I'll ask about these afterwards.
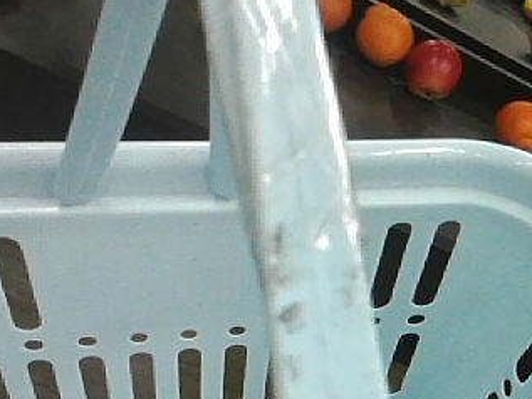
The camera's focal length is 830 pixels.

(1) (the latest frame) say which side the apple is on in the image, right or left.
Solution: right
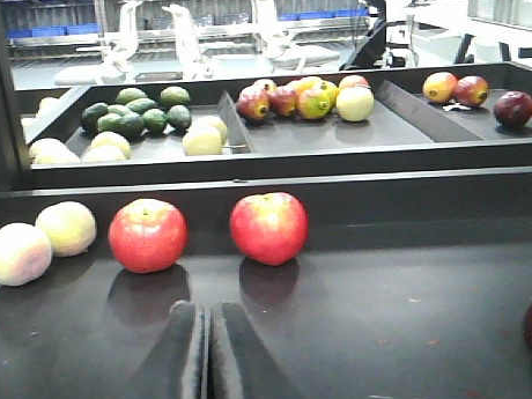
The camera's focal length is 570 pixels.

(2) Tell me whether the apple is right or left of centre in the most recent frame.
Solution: left
